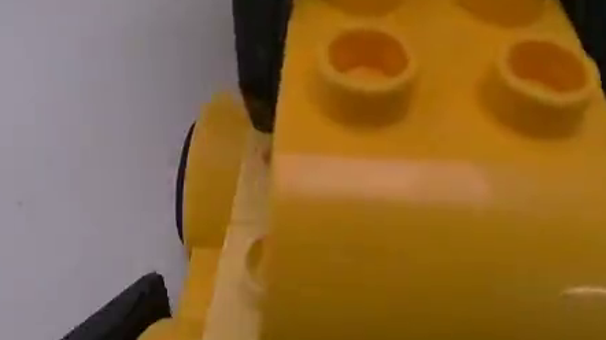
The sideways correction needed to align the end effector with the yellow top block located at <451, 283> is 0.009m to the right.
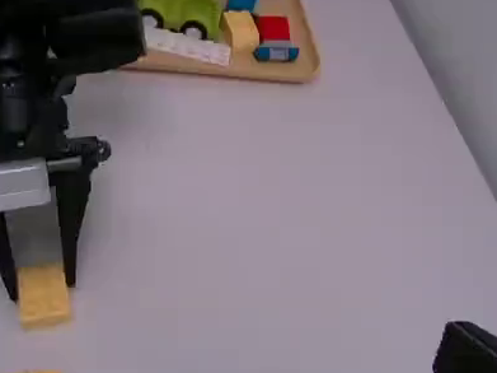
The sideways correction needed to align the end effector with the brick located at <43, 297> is 0.107m to the left.
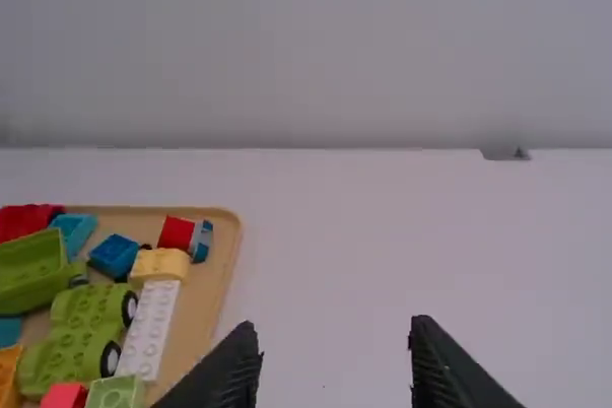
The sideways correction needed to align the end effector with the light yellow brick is 0.162m to the left.
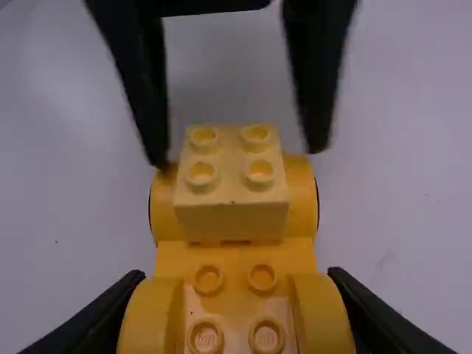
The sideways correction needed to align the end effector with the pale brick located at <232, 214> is 0.002m to the left.
